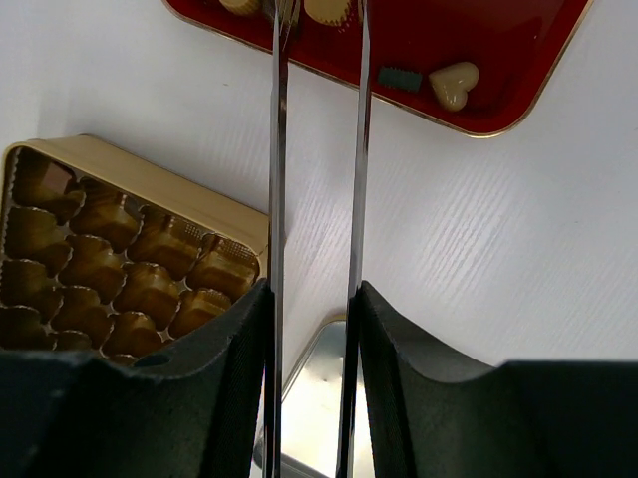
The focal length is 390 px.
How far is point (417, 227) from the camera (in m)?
0.273
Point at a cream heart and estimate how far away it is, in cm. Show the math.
Location: (451, 82)
Edges: (435, 95), (478, 77)
Apparent size = √((478 − 435)² + (95 − 77)²) = 47 px
Actual size ≈ 2.6 cm
Distance = focal length × actual size / apparent size = 390 × 2.6 / 47 = 21.6 cm
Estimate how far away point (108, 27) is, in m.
0.259
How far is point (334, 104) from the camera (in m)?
0.254
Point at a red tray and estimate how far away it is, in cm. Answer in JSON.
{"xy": [514, 40], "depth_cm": 22.7}
